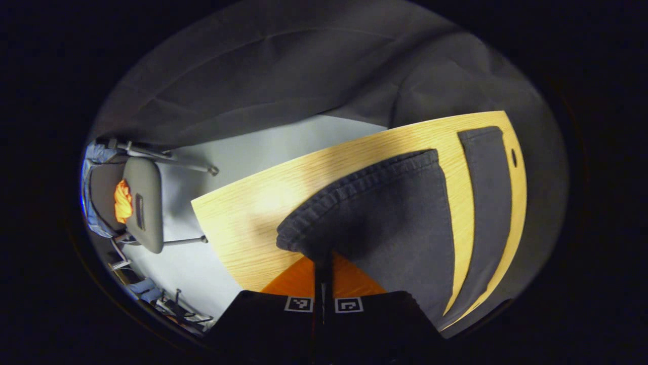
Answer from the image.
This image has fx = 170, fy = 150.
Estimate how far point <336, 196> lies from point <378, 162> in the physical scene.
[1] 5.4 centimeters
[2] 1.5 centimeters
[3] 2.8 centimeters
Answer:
[1]
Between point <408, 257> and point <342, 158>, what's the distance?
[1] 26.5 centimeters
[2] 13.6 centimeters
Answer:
[2]
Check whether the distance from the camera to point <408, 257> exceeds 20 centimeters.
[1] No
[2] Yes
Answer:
[1]
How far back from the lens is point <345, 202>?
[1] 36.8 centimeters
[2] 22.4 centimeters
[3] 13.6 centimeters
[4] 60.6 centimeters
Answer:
[3]
